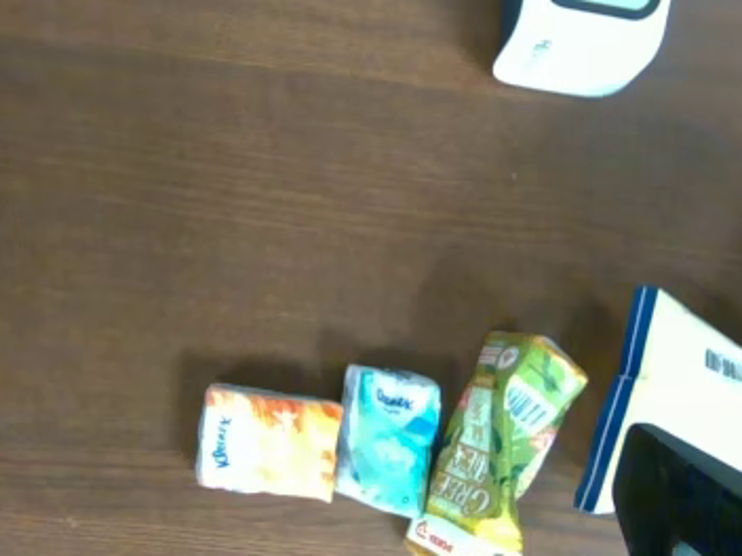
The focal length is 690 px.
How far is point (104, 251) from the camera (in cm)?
41.0
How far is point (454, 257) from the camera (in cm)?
43.0
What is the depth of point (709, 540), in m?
0.072
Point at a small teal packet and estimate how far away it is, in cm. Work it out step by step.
Position in the image: (393, 399)
Edge pixels: (378, 508), (396, 370)
Size in the image = sqrt((396 - 378)**2 + (508 - 370)**2) = 139 px
Actual size ~ 7.3 cm
Depth = focal length * actual size / size in the image = 690 * 7.3 / 139 = 36.2 cm
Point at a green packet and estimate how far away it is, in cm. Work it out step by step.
Position in the image: (528, 382)
Edge pixels: (441, 442), (535, 475)
Size in the image = sqrt((535 - 441)**2 + (475 - 442)**2) = 100 px
Actual size ~ 5.0 cm
Depth = focal length * actual size / size in the image = 690 * 5.0 / 100 = 34.5 cm
